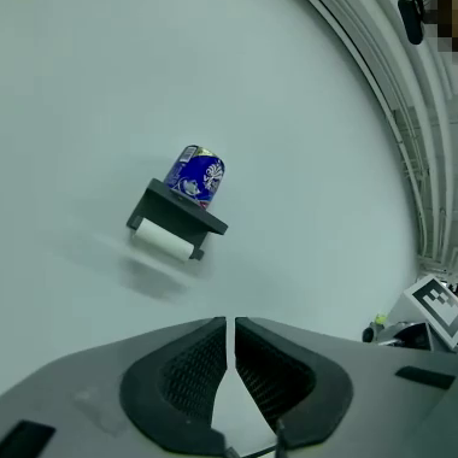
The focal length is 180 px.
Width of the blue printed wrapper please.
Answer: 8.9 cm
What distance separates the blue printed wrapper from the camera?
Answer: 30.9 cm
